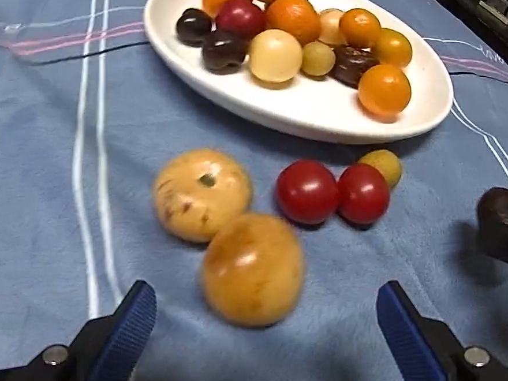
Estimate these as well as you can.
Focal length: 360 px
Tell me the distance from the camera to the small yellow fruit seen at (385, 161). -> 20 centimeters
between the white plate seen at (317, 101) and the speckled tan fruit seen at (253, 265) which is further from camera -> the white plate
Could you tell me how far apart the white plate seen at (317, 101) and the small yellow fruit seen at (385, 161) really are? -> 7 centimeters
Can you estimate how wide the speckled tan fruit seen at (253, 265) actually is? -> 4 centimeters
